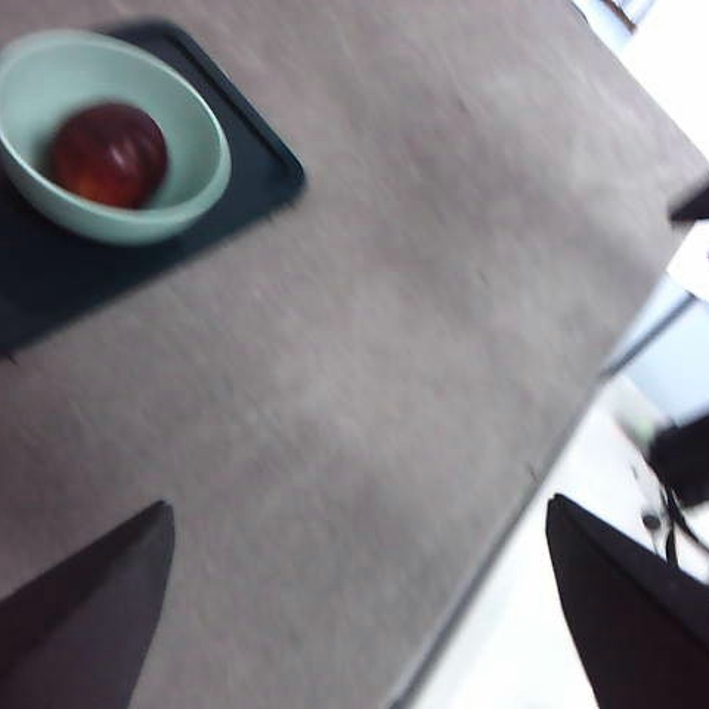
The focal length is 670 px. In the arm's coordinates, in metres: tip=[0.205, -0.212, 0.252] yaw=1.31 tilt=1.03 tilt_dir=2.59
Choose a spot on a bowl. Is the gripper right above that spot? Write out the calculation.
Bowl: at (197, 177)
Going straight down, the gripper lands at: (142, 697)
Offset right in the picture ~ -0.026 m, after correcting for the viewing angle (in raw pixels, the point is right of the landing spot)
Offset up in the picture ~ 0.263 m
Picture right, in the arm's axes = (cos(yaw), sin(yaw)) = (cos(1.31), sin(1.31)) = (0.258, 0.966)
Picture up, in the arm's axes = (-sin(yaw), cos(yaw)) = (-0.966, 0.258)
Move = offset right * picture right + offset up * picture up = -0.026 * (0.258, 0.966) + 0.263 * (-0.966, 0.258) = (-0.261, 0.043) m
Goal = tip + move = (0.205, -0.212) + (-0.261, 0.043) = (-0.056, -0.169) m
Length of the move = sqrt((-0.261)**2 + 0.043**2) = 0.265 m
Lined up (within 0.02 m)? 0.265 >= 0.02, so no
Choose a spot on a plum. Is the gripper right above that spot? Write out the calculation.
Plum: at (108, 152)
Going straight down, the gripper lands at: (142, 697)
Offset right in the picture ~ -0.073 m
Offset up in the picture ~ 0.241 m
Picture right, in the arm's axes = (cos(yaw), sin(yaw)) = (cos(1.31), sin(1.31)) = (0.258, 0.966)
Picture up, in the arm's axes = (-sin(yaw), cos(yaw)) = (-0.966, 0.258)
Move = offset right * picture right + offset up * picture up = -0.073 * (0.258, 0.966) + 0.241 * (-0.966, 0.258) = (-0.252, -0.008) m
Goal = tip + move = (0.205, -0.212) + (-0.252, -0.008) = (-0.047, -0.220) m
Length of the move = sqrt((-0.252)**2 + (-0.008)**2) = 0.252 m
Lined up (within 0.02 m)? 0.252 >= 0.02, so no
